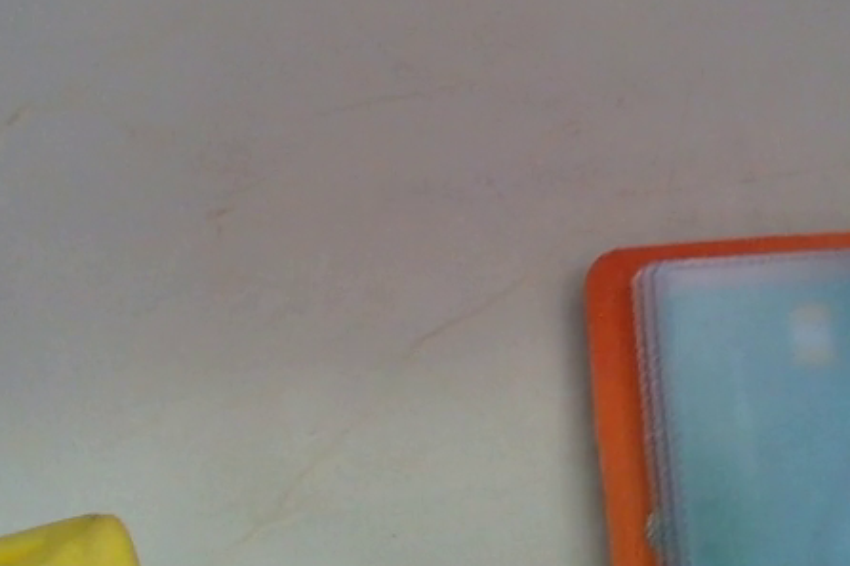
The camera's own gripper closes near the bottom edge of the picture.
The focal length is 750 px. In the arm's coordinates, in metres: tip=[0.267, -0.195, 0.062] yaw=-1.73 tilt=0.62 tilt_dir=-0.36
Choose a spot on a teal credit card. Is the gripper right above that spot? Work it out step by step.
Teal credit card: pixel (797, 418)
Where the gripper would land: (473, 500)
Offset right in the image ≈ 0.058 m
Offset up in the image ≈ 0.014 m
Image right, in the arm's axes = (cos(yaw), sin(yaw)) = (cos(-1.73), sin(-1.73)) = (-0.159, -0.987)
Image up, in the arm's axes = (-sin(yaw), cos(yaw)) = (0.987, -0.159)
Move = offset right × image right + offset up × image up = 0.058 × (-0.159, -0.987) + 0.014 × (0.987, -0.159) = (0.005, -0.059) m
New position = tip + move = (0.267, -0.195) + (0.005, -0.059) = (0.272, -0.254) m
Distance to move = √(0.005² + (-0.059)²) = 0.059 m
Lined up (within 0.02 m)? 0.059 ≥ 0.02, so no
